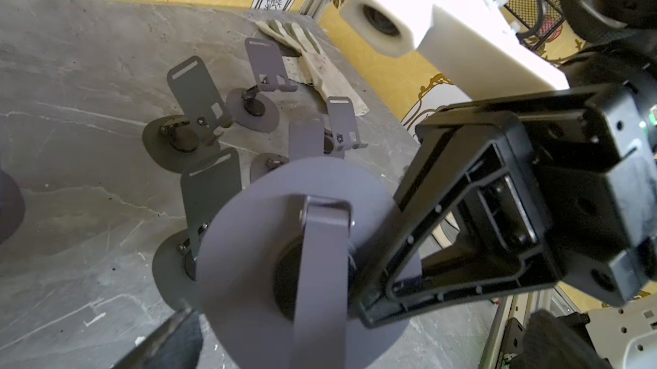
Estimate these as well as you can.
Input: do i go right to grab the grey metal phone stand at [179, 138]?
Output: no
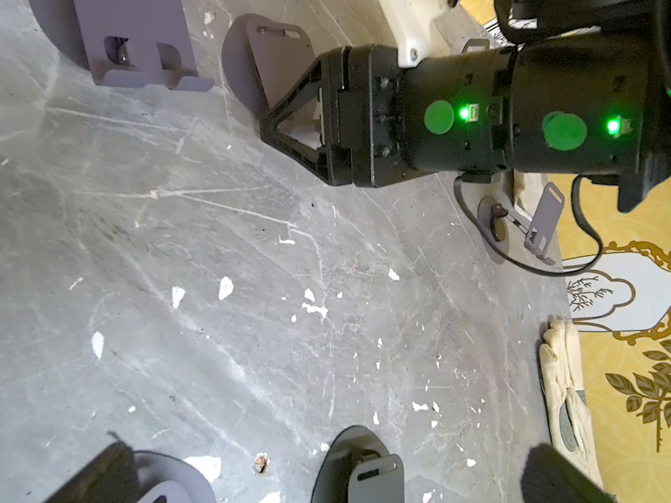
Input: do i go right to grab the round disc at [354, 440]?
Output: yes
